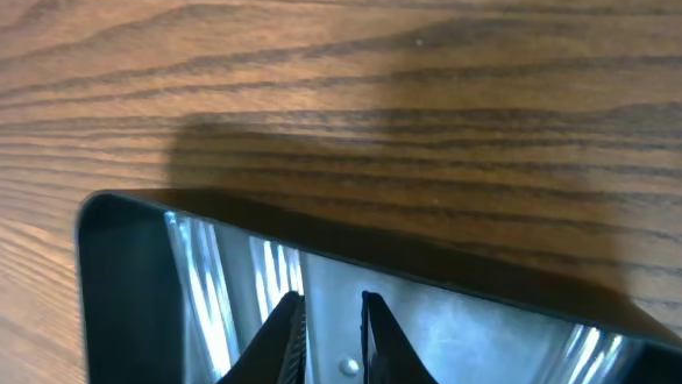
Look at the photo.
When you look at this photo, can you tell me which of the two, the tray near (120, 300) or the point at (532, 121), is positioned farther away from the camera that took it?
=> The tray near (120, 300), it's more distant.
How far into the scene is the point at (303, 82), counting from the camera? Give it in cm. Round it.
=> The depth is 14cm.
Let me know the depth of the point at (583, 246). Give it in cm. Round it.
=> Roughly 11cm from the viewpoint.
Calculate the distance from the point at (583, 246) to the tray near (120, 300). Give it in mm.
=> Just about 164mm.
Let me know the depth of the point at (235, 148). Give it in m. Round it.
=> I'd estimate 0.15m.
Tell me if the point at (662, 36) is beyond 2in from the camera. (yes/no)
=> Yes.
